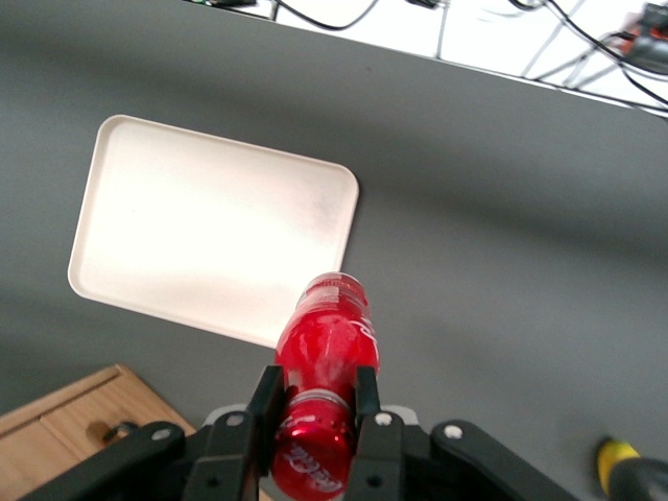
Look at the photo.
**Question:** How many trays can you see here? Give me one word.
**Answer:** One

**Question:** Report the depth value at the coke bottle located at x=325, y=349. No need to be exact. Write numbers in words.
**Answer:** Sixteen centimetres

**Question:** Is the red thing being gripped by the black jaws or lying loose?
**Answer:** Gripped by the jaws

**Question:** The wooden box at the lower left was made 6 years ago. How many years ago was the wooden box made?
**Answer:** The wooden box was made 6 years ago.

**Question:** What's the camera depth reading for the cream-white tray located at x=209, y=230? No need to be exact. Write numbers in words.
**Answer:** Fifty-seven centimetres

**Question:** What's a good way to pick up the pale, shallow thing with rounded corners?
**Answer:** Grip it by its raised rim and keep it level as you lift.

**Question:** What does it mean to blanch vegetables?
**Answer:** Boil briefly, then chill in ice water

